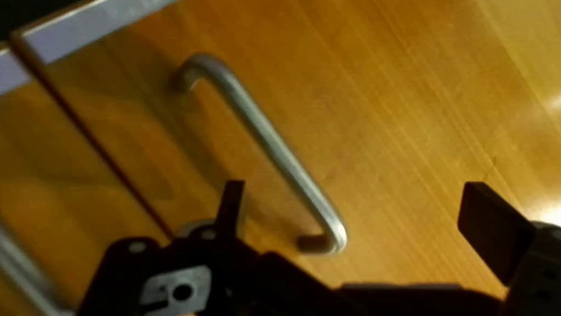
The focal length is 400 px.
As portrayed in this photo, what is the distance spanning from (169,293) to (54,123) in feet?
0.272

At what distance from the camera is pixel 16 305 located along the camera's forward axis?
0.438 ft

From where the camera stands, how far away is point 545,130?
1.081 ft

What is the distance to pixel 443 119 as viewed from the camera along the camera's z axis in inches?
10.40

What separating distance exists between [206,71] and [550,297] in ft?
0.413

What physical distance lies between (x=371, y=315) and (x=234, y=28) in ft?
0.521

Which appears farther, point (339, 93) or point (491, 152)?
point (491, 152)

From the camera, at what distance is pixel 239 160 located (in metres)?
0.183

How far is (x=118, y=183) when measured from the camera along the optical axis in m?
0.156

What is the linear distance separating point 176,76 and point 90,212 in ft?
0.220

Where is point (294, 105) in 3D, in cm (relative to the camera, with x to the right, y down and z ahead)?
(0.7, -2.7, 20.6)

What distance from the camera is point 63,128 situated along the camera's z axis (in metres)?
0.151

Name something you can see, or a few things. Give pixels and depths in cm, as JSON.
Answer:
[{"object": "wooden cabinet door", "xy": [395, 68], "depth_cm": 25.2}, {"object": "metal bar handle", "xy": [275, 144], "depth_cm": 15.0}]

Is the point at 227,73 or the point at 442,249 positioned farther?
the point at 442,249

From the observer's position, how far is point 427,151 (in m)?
0.249

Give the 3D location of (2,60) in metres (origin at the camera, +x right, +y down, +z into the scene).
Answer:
(-0.101, -0.036, 0.146)

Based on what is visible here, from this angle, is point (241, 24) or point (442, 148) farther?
point (442, 148)

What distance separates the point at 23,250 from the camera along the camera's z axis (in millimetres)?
131
